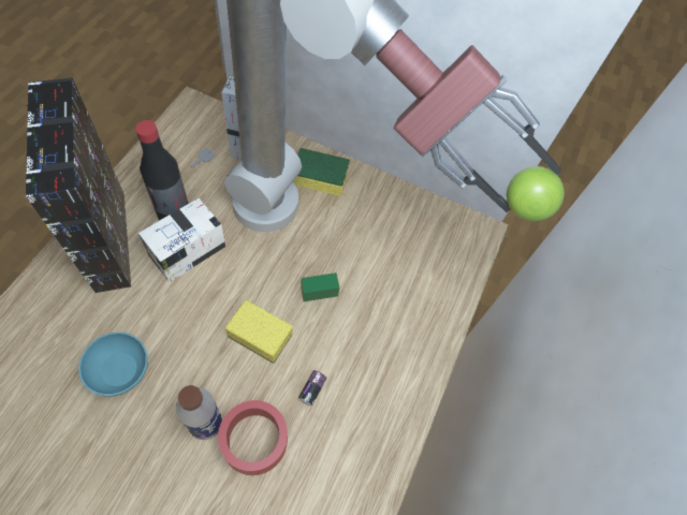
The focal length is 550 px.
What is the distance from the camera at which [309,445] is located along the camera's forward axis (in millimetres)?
847

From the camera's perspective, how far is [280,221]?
1001 millimetres

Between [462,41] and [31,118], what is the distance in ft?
2.313

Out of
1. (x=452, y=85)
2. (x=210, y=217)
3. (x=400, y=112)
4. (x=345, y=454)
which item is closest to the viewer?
(x=452, y=85)

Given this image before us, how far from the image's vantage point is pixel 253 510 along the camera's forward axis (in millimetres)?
797

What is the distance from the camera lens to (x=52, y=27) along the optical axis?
2270 millimetres

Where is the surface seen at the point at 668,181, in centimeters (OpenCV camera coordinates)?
(33.7, -7.9, 57.4)

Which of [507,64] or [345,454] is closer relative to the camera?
[345,454]

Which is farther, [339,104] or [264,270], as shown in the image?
[339,104]

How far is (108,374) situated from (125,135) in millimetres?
1401

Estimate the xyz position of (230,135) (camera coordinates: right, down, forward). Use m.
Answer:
(-0.212, -0.228, 1.036)

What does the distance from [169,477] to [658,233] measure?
712 millimetres

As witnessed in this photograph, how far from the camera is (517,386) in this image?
78.9cm

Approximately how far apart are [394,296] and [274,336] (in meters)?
0.231

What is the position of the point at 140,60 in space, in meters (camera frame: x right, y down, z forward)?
(-0.818, -0.792, 2.224)

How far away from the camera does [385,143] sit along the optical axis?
50.74 inches

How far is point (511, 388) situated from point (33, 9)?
2475 millimetres

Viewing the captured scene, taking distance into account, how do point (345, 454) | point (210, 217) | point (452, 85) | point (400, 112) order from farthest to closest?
point (400, 112) → point (210, 217) → point (345, 454) → point (452, 85)

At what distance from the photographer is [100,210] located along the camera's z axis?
31.99 inches

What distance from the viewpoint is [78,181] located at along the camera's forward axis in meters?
0.719

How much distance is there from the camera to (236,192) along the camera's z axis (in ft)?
3.134

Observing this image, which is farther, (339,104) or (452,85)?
(339,104)

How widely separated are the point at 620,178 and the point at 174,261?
0.686 m
